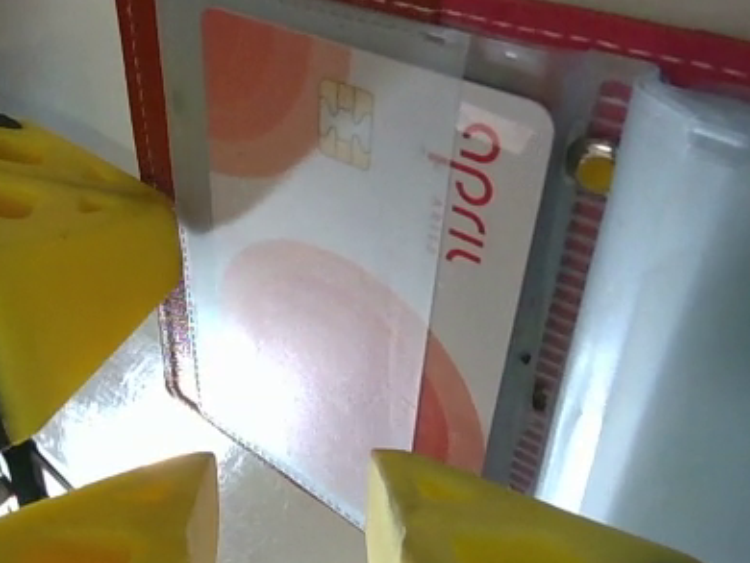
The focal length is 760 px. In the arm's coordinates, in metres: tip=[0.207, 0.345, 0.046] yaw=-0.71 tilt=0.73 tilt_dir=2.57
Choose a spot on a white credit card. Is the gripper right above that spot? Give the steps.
White credit card: at (345, 258)
Spot straight below the gripper: (411, 380)
Offset right in the image ≈ -0.012 m
Offset up in the image ≈ 0.016 m
Image right, in the arm's axes = (cos(yaw), sin(yaw)) = (cos(-0.71), sin(-0.71)) = (0.758, -0.652)
Image up, in the arm's axes = (-sin(yaw), cos(yaw)) = (0.652, 0.758)
Move = offset right * image right + offset up * image up = -0.012 * (0.758, -0.652) + 0.016 * (0.652, 0.758) = (0.001, 0.020) m
Target = tip + move = (0.207, 0.345) + (0.001, 0.020) = (0.208, 0.365) m
Length of the move = sqrt(0.001^2 + 0.020^2) = 0.02002 m
Lined up (within 0.02 m)? 0.02002 >= 0.02, so no
